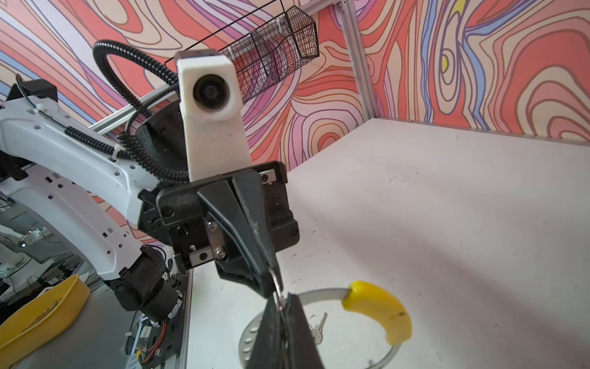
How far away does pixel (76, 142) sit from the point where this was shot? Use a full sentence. Along the camera's viewing axis, pixel (76, 142) is 237 millimetres out.
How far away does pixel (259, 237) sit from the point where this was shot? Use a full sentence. Along the camera's viewing axis, pixel (259, 237) is 110 millimetres out.
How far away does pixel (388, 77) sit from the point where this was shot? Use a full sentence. Along the camera's viewing axis, pixel (388, 77) is 701 millimetres out.
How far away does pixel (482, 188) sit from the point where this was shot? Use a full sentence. Along the camera's viewing axis, pixel (482, 188) is 389 millimetres out.
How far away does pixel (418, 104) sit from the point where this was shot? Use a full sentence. Along the camera's viewing axis, pixel (418, 104) is 651 millimetres out.
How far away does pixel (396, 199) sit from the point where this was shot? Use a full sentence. Along the camera's viewing axis, pixel (396, 199) is 445 millimetres out.
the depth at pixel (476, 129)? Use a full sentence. In this image, the depth of pixel (476, 129) is roughly 536 millimetres.
